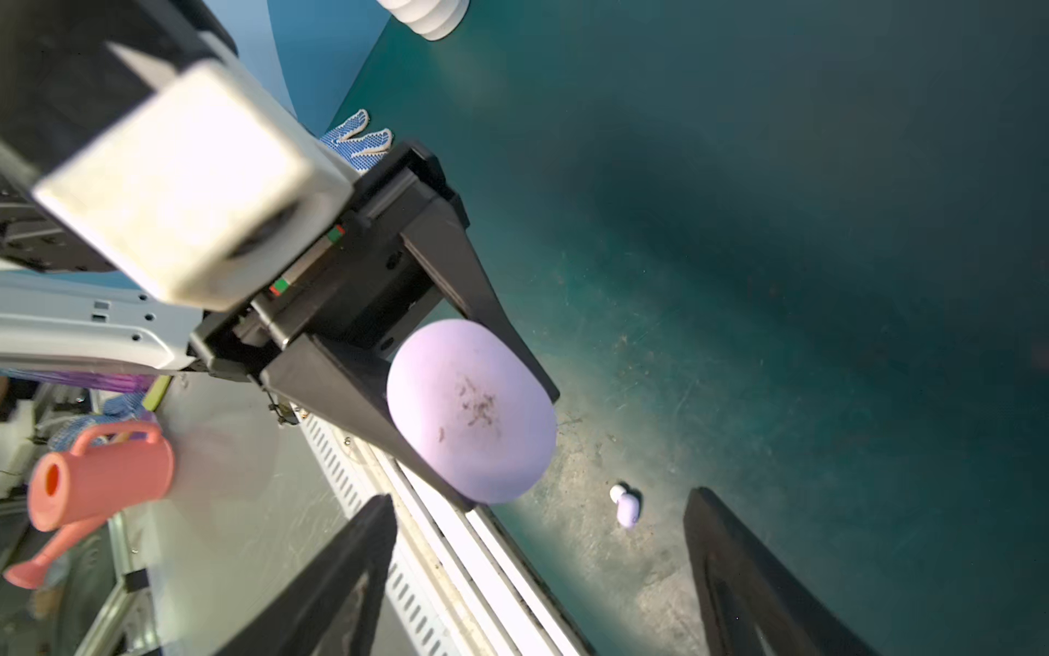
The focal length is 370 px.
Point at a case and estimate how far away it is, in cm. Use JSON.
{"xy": [471, 411], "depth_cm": 10.5}
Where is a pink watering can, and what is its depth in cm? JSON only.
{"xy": [96, 476], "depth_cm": 51.5}
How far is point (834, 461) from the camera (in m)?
0.24
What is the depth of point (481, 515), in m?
0.35
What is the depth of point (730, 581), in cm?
7.5
